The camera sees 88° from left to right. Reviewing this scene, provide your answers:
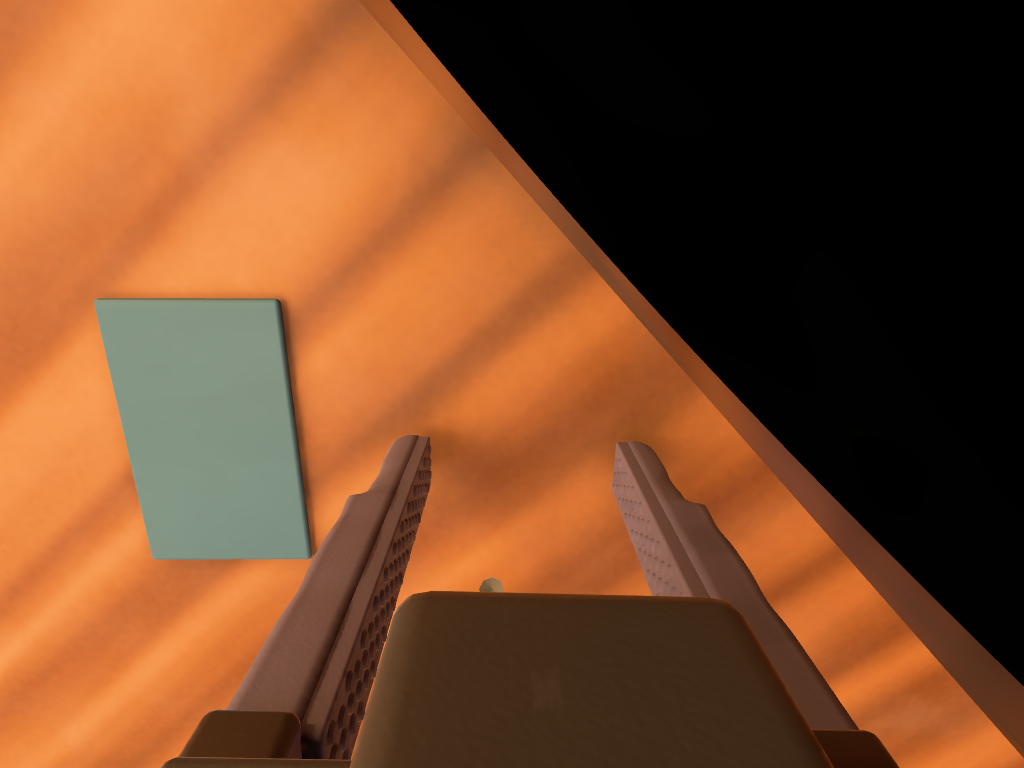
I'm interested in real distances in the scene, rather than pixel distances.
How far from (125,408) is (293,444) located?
52 mm

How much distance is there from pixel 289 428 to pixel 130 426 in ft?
0.164

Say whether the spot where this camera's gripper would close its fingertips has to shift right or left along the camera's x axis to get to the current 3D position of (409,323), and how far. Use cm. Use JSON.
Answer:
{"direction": "left", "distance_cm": 3.5}

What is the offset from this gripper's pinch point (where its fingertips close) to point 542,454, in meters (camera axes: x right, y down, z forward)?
(0.007, -0.001, 0.009)

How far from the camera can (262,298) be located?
0.159m

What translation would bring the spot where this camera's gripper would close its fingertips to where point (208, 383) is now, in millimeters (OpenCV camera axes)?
(-97, -25, -2)

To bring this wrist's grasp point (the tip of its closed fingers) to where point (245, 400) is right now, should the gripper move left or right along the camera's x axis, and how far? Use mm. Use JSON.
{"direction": "left", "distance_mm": 86}

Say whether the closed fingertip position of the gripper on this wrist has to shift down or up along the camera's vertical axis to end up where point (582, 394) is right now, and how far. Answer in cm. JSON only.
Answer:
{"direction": "up", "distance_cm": 2.1}

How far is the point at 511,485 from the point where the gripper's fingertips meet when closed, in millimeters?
16

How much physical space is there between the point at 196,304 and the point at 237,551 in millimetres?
85

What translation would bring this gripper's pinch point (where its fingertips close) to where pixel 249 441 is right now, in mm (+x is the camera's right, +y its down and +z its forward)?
(-87, -6, 4)

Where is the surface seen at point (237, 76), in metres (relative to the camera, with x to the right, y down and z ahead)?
(-0.073, -0.082, 0.143)

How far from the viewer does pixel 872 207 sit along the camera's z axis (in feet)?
0.097

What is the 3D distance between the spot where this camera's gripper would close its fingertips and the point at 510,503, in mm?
22

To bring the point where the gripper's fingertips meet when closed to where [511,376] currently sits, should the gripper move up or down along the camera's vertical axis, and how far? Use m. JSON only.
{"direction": "up", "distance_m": 0.027}

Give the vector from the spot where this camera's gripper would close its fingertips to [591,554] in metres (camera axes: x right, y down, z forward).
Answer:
(0.025, 0.035, 0.020)

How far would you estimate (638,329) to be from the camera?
16.4cm

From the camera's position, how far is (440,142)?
0.148 metres

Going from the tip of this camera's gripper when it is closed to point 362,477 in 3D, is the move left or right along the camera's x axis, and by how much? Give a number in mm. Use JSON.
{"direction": "left", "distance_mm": 53}

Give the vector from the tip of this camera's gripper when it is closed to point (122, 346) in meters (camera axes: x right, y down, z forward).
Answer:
(-0.121, -0.036, -0.006)
